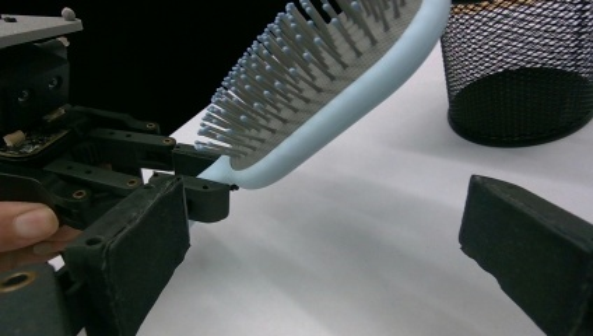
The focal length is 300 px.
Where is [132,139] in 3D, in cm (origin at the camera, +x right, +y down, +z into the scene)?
(-10.0, -1.8, 18.5)

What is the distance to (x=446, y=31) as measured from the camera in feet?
0.581

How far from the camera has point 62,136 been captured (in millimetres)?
166

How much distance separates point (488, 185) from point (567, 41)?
12.2cm

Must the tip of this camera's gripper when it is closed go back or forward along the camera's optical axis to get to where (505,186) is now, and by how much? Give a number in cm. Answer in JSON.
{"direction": "back", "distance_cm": 2.8}

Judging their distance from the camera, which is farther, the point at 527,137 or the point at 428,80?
the point at 428,80

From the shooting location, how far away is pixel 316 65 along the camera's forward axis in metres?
0.125

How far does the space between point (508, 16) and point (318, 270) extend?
168 mm

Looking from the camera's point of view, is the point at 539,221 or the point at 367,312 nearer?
the point at 539,221

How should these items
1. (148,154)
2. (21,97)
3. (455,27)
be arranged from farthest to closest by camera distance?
(148,154) → (455,27) → (21,97)

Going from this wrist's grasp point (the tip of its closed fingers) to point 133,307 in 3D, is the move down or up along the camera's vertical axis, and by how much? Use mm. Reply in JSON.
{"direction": "down", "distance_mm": 22}

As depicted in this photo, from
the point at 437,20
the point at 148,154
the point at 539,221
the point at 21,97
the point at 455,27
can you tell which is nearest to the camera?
the point at 539,221

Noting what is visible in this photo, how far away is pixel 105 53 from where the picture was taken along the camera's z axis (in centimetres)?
102.0

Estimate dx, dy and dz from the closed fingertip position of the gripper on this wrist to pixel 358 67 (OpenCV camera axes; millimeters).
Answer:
(15, -47, 3)

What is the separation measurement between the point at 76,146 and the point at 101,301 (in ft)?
0.485

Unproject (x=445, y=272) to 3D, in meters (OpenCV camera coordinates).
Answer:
(0.077, 0.053, 0.154)

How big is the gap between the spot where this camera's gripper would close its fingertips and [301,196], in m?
0.129

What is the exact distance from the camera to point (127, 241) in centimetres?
6.5

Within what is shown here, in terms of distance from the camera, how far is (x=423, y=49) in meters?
0.107

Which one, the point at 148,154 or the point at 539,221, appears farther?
the point at 148,154

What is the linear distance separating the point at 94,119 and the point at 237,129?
108 millimetres

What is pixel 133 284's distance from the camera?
2.61 inches

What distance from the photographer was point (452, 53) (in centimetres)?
18.3

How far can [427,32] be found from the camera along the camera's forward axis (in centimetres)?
10.6

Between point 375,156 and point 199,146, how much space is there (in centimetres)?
13.6

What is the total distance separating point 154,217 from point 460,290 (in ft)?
0.466

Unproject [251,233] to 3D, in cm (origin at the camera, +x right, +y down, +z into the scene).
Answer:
(-3.4, 5.0, 23.4)
